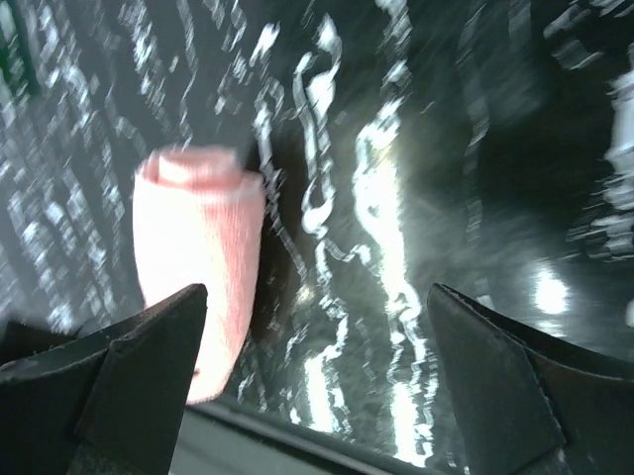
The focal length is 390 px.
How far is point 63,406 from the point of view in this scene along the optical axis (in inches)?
2.63

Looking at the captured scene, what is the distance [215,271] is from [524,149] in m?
0.17

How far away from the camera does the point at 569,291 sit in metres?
0.18

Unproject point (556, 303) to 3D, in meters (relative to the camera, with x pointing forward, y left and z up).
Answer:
(0.190, -0.116, -0.030)

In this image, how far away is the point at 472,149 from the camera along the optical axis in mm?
188

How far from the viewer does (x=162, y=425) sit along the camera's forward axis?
0.354 feet

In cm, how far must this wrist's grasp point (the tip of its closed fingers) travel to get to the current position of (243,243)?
9.4

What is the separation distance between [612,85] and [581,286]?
0.291 ft

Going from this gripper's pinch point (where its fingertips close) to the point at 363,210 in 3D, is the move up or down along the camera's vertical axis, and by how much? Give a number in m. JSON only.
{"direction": "up", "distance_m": 0.038}

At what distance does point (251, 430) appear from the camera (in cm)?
36.9

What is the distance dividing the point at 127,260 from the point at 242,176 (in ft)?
0.73

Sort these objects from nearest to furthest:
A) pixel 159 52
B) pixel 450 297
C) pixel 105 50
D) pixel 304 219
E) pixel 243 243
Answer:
pixel 450 297, pixel 243 243, pixel 304 219, pixel 159 52, pixel 105 50

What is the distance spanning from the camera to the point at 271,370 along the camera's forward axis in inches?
12.62

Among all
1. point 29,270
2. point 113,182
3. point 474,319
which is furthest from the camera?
point 29,270

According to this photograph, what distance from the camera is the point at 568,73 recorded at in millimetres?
160

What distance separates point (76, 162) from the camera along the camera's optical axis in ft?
1.23

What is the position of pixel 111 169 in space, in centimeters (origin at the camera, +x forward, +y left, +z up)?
(35.0, 19.0, 6.6)

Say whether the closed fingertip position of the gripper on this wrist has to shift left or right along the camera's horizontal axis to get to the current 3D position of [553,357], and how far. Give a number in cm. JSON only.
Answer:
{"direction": "right", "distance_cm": 4.8}

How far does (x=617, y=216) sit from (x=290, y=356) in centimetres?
22.9

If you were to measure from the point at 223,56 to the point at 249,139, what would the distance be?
2.11 inches

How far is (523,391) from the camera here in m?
0.08

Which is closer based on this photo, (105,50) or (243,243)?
(243,243)

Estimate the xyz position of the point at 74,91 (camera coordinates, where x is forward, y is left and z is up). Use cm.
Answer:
(34.2, 21.9, 13.4)

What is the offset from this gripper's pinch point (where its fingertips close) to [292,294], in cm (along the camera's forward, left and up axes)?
(13.2, 1.9, -1.9)

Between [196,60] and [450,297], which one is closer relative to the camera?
[450,297]

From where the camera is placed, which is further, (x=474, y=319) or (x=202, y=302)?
(x=202, y=302)

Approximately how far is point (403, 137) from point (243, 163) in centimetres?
11.5
